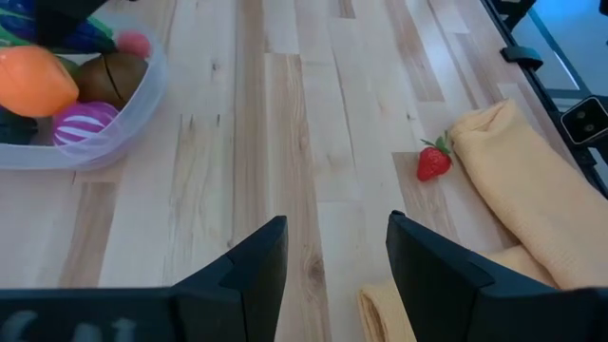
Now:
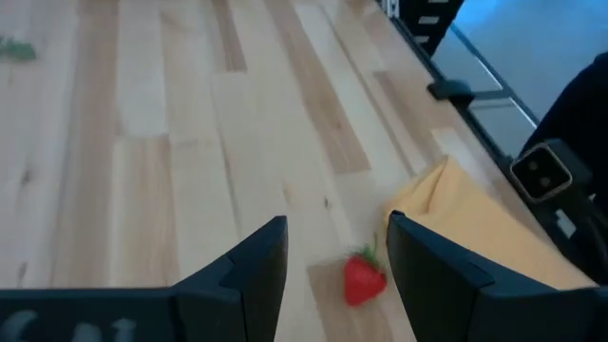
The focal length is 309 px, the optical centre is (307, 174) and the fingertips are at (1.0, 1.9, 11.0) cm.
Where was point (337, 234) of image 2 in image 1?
[414, 137]
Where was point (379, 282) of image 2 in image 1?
[445, 164]
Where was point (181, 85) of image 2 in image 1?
[308, 23]
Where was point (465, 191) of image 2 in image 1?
[517, 124]
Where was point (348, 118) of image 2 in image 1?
[430, 62]
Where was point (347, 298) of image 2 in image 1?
[418, 176]
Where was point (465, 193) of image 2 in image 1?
[518, 126]
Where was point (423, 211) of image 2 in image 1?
[481, 130]
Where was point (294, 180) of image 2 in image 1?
[386, 99]
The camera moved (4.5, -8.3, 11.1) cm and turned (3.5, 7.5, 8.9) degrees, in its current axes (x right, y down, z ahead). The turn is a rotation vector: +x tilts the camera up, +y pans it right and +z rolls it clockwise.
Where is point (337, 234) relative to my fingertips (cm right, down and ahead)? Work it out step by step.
Match in image 1: (414, 137)
Lens distortion: small
With the camera's turn undone = (414, 137) rotated by (-3.5, -7.5, -8.9) degrees = (365, 145)
Shift in y = 145 - 234 = -89 px
Pixels from centre = 145 - 174 = -29 px
Depth = (focal length * move down - pixels from centre * move ahead) / shift = (309 * (-8.3) - (-29) * 11.1) / (-89) = (-2564.7 - (-321.9)) / (-89) = -2242.8 / (-89) = 25.2 cm
Right of the camera = (x - centre x) * depth / focal length = (337 - 307) * 25.2 / 309 = 2.4 cm
Down from the camera = (y - centre y) * depth / focal length = (234 - 174) * 25.2 / 309 = 4.9 cm
Offset = (right, down, depth) - fingertips = (2.4, 4.9, 25.2) - (1.0, 1.9, 11.0) = (1.4, 3.0, 14.2) cm
If I closed now, would that point be between the fingertips? no
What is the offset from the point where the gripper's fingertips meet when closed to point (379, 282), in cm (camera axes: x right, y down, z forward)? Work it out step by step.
Match in image 1: (445, 164)
Lens distortion: small
With the camera's turn undone = (445, 164) rotated by (-3.5, -7.5, -8.9) degrees = (397, 166)
Shift in y = 166 - 282 = -116 px
Pixels from centre = 166 - 174 = -8 px
Depth = (focal length * move down - pixels from centre * move ahead) / shift = (309 * (-8.3) - (-8) * 11.1) / (-116) = (-2564.7 - (-88.8)) / (-116) = -2475.9 / (-116) = 21.3 cm
Right of the camera = (x - centre x) * depth / focal length = (379 - 307) * 21.3 / 309 = 5.0 cm
Down from the camera = (y - centre y) * depth / focal length = (282 - 174) * 21.3 / 309 = 7.4 cm
Offset = (right, down, depth) - fingertips = (5.0, 7.4, 21.3) - (1.0, 1.9, 11.0) = (4.0, 5.5, 10.3) cm
If I closed now, would that point be between the fingertips? no
